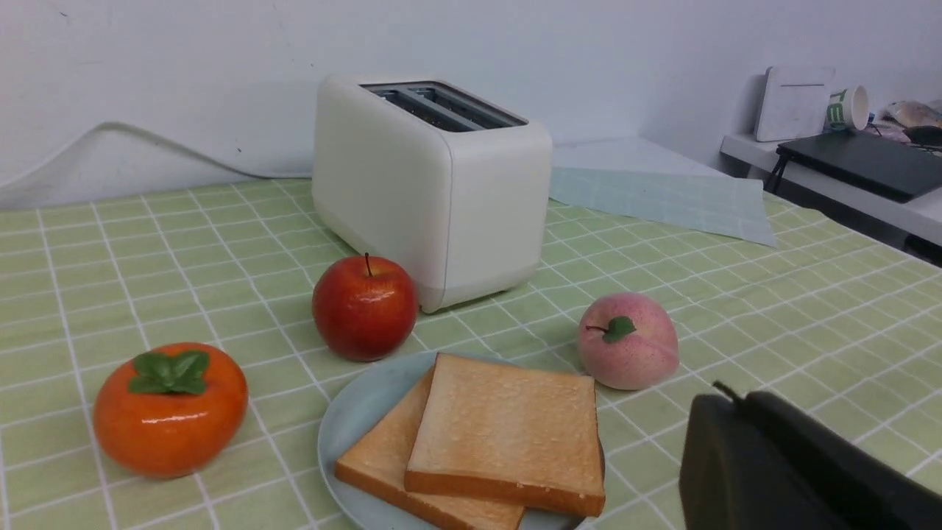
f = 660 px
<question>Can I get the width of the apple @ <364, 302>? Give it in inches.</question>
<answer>About 3.0 inches across.</answer>
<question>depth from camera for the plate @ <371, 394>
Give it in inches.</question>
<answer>I'd say 18.4 inches.</answer>
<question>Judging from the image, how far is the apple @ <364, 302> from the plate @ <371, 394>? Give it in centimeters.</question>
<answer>They're about 6.5 centimeters apart.</answer>
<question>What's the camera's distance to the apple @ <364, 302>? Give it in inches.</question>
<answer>It's 18.6 inches away.</answer>
